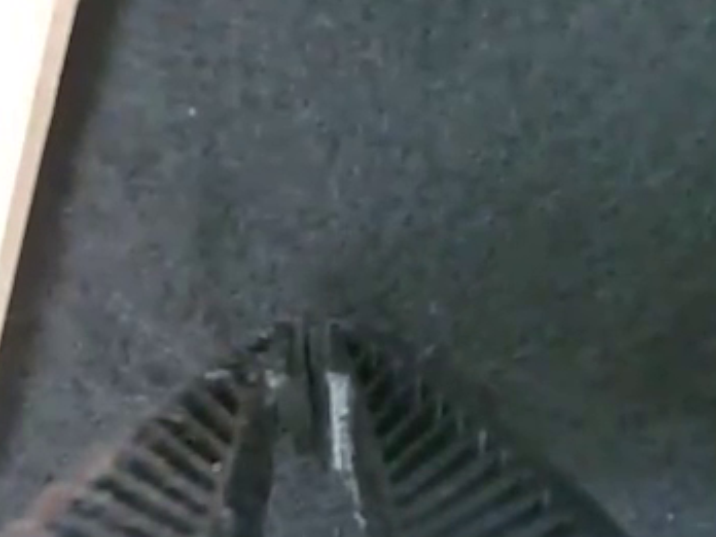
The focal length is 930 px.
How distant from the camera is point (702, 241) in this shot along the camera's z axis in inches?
4.59

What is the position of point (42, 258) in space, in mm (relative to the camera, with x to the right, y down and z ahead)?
(-40, -1, 120)

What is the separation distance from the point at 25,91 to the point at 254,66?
0.027 meters

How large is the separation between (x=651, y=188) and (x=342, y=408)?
4.6 cm

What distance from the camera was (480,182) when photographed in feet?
0.375

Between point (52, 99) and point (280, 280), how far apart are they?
0.117 feet

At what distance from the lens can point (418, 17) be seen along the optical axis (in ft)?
0.349

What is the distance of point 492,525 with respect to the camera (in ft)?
0.301

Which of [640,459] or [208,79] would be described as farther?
[640,459]

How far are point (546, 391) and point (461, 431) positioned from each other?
0.026 metres

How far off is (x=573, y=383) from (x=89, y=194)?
6.7 cm

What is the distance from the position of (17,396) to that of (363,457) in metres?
0.053

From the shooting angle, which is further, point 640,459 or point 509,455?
point 640,459

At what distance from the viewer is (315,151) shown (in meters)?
0.113

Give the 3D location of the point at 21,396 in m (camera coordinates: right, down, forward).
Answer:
(-0.046, 0.017, 0.129)

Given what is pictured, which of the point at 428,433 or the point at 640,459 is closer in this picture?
the point at 428,433

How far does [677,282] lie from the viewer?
0.390 feet

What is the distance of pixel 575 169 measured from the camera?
0.372 feet

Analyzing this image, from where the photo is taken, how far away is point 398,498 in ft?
0.318

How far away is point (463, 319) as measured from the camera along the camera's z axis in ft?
0.400

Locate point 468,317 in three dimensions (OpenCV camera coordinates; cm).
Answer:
(1.4, 0.6, 12.2)
